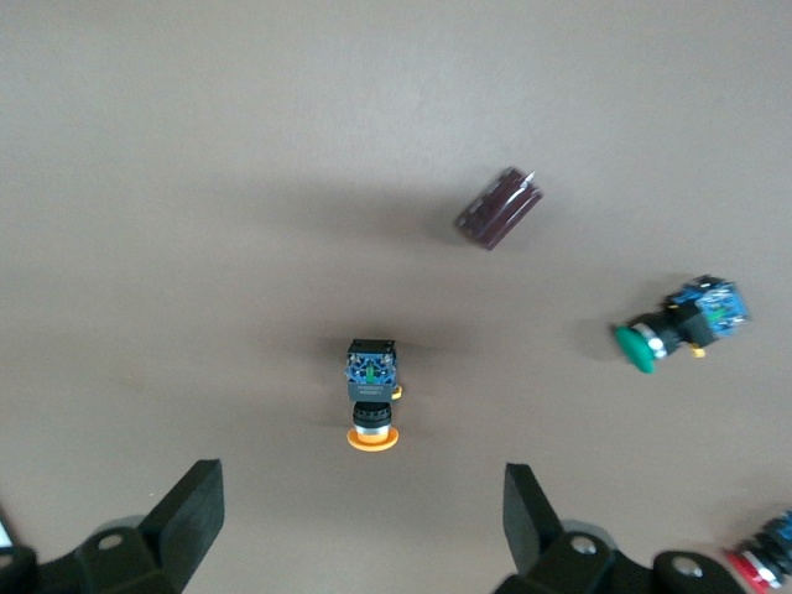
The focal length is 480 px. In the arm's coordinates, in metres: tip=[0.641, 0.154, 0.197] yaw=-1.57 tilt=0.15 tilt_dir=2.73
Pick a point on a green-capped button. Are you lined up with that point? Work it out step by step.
Green-capped button: pixel (678, 324)
Going straight down, the gripper lands at: (397, 312)
Offset right in the image ≈ 0.195 m
Offset up in the image ≈ -0.002 m
Image right, in the arm's axes = (cos(yaw), sin(yaw)) = (cos(-1.57), sin(-1.57)) = (0.001, -1.000)
Image up, in the arm's axes = (-sin(yaw), cos(yaw)) = (1.000, 0.001)
Move = offset right × image right + offset up × image up = 0.195 × (0.001, -1.000) + (-0.002) × (1.000, 0.001) = (-0.002, -0.195) m
New position = tip + move = (0.641, 0.154) + (-0.002, -0.195) = (0.639, -0.041) m
Distance to move = √((-0.002)² + (-0.195)²) = 0.195 m
Lined up (within 0.02 m)? 0.195 ≥ 0.02, so no
